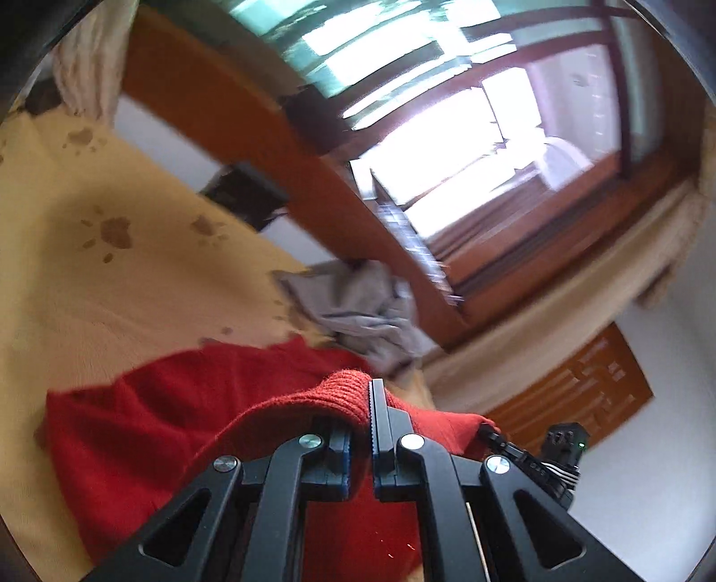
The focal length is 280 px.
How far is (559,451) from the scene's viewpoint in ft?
0.946

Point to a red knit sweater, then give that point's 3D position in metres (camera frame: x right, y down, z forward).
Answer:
(178, 411), at (-0.129, 0.068, 0.155)

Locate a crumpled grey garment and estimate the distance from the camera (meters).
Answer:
[358,308], 0.439 meters

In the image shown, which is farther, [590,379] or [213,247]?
[590,379]

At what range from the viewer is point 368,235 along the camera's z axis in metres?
0.483

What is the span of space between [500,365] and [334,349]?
0.734 m

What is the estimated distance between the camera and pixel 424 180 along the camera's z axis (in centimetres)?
221.2

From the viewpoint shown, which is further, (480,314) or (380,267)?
(480,314)

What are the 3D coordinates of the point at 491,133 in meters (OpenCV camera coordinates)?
(1.198, -1.675, 1.943)

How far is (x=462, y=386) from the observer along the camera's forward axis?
921 millimetres

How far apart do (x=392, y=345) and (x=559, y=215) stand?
0.867 metres

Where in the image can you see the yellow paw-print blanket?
[90,286]

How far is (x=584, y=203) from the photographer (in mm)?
729

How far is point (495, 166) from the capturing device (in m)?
2.146

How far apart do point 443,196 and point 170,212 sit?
2.487m

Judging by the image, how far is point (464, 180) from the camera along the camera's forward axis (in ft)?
7.311

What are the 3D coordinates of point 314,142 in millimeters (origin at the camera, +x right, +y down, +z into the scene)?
(-63, -231, 315)

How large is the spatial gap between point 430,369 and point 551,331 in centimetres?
46.3

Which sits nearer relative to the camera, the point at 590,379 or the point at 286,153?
the point at 286,153

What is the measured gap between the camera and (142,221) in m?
0.209
